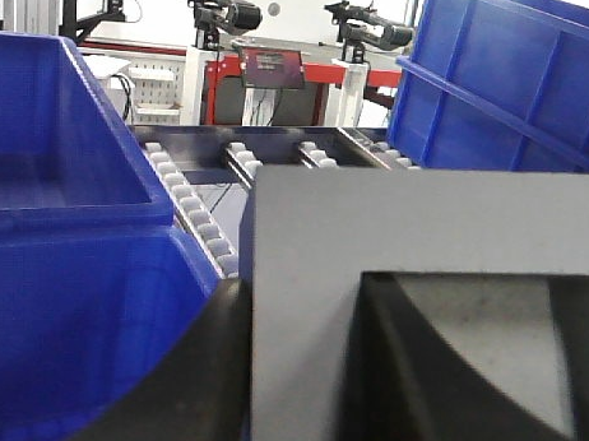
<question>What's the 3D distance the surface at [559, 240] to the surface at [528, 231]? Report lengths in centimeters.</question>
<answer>0.6</answer>
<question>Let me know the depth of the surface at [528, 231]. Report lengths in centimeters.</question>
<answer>12.1</answer>
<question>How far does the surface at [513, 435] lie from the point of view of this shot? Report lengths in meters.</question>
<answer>0.070</answer>
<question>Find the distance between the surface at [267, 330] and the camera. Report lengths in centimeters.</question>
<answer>10.9</answer>
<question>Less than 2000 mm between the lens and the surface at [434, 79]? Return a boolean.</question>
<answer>True</answer>
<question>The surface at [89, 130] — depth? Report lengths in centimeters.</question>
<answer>67.2</answer>
